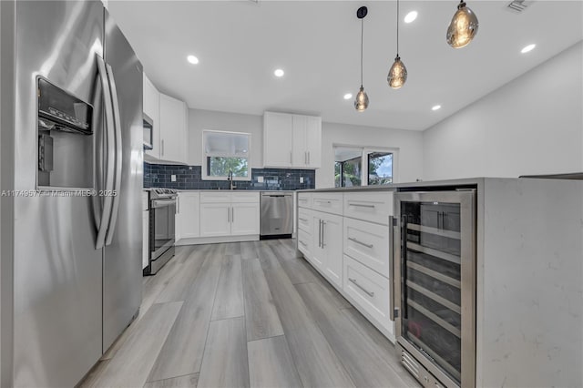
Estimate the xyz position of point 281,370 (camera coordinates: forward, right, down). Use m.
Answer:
(0.97, -0.05, 0.84)

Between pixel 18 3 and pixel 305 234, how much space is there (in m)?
2.31

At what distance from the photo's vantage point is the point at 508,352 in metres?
0.70

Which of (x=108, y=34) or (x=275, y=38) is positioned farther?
(x=275, y=38)

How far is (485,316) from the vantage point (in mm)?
674

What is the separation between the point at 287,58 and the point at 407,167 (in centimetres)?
407

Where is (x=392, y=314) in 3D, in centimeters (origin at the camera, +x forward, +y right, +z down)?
(107, 52, 63)

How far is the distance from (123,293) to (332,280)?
144 cm

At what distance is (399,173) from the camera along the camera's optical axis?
5.18m

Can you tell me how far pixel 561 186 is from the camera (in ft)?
2.40

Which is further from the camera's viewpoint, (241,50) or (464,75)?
(464,75)

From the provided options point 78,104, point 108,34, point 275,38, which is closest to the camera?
point 78,104

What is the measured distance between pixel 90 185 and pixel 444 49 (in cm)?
405

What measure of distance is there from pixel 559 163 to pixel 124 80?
514 centimetres

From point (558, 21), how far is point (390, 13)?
7.53 feet

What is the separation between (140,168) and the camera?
142 centimetres

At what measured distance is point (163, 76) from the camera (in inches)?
116

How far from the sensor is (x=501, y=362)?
2.27 ft

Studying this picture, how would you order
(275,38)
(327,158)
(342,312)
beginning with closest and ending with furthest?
1. (342,312)
2. (275,38)
3. (327,158)

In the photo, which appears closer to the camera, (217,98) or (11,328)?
(11,328)

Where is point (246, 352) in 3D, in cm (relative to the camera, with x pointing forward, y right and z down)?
(109, -24, 84)

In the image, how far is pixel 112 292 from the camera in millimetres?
1082

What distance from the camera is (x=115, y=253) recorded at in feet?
3.62
